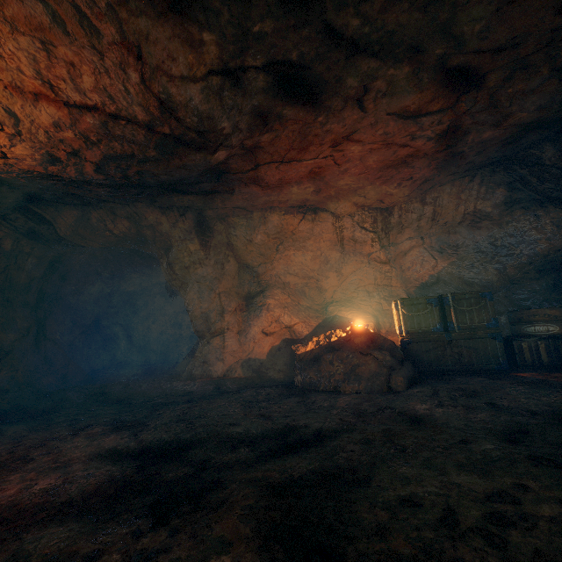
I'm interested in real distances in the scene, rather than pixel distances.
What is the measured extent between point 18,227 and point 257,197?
6.49 meters

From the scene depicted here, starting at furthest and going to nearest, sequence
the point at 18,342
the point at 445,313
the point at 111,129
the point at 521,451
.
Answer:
the point at 18,342 > the point at 445,313 > the point at 111,129 > the point at 521,451

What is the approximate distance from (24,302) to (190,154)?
7.98 m

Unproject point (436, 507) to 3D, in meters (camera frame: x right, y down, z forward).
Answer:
(1.18, 1.72, 2.13)

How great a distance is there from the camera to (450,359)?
6.41 m

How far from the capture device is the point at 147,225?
8344 millimetres

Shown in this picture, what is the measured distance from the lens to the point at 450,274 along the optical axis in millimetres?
8867

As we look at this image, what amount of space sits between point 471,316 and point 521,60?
186 inches

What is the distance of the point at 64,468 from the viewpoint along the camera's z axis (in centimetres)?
359

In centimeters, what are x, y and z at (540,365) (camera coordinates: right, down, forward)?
(551, 180, 597)

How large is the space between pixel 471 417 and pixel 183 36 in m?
6.04

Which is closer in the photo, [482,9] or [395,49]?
[482,9]

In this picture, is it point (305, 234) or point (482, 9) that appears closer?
point (482, 9)

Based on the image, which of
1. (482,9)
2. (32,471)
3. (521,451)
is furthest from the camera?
(32,471)

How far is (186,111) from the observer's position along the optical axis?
387 centimetres

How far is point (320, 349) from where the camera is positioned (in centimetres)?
759

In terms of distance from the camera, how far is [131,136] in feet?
14.5

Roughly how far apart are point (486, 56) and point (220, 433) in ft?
21.6

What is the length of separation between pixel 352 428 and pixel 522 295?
23.7 ft

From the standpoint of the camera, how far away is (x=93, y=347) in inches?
594

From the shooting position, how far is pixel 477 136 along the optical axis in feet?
18.8

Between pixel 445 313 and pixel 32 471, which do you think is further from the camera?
pixel 445 313

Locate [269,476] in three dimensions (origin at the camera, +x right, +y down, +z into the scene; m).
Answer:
(-0.12, 2.02, 2.91)
